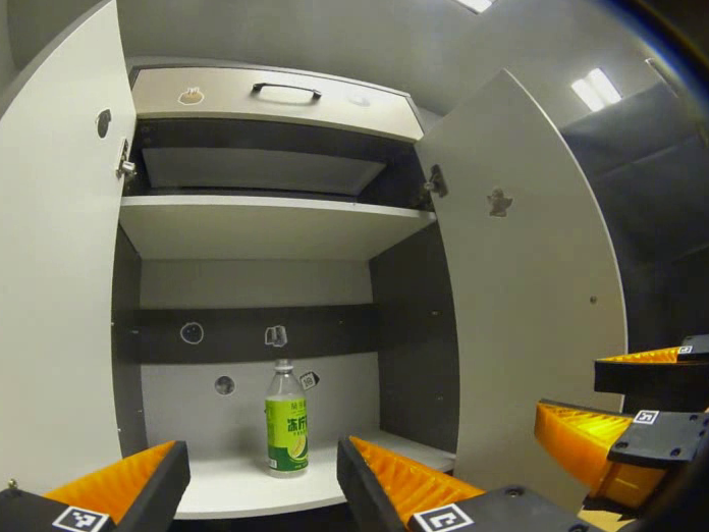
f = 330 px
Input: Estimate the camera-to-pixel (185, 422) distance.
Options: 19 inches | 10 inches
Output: 19 inches
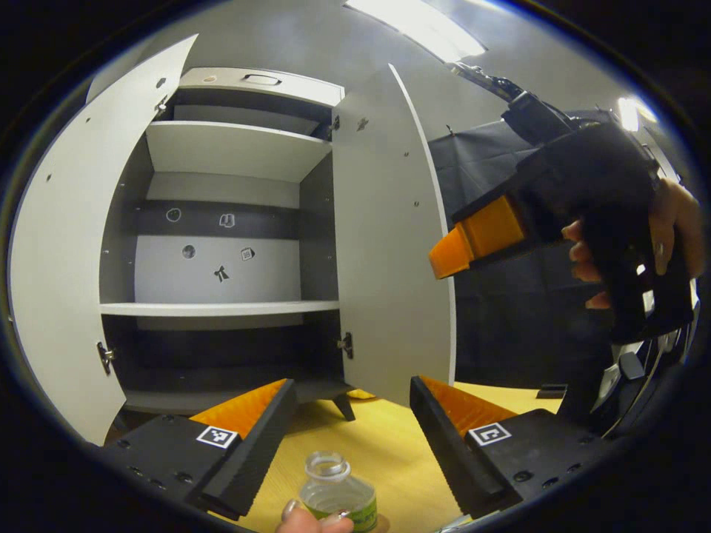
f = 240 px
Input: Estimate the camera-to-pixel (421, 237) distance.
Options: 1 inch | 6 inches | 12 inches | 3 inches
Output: 12 inches
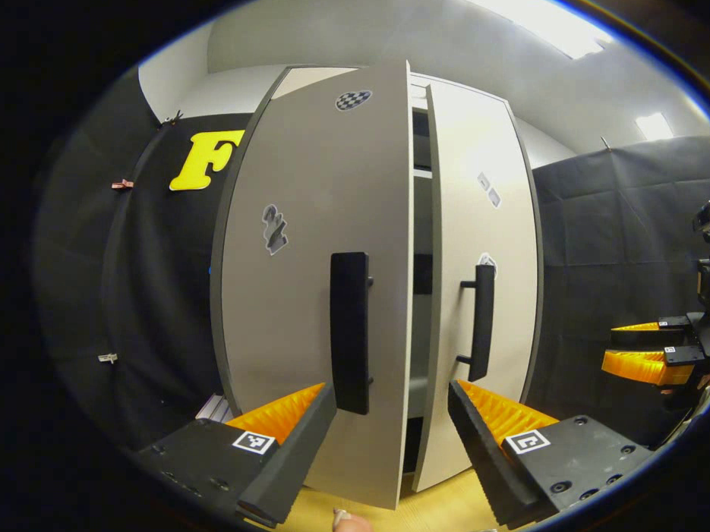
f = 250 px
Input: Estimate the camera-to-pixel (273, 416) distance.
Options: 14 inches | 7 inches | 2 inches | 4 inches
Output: 4 inches
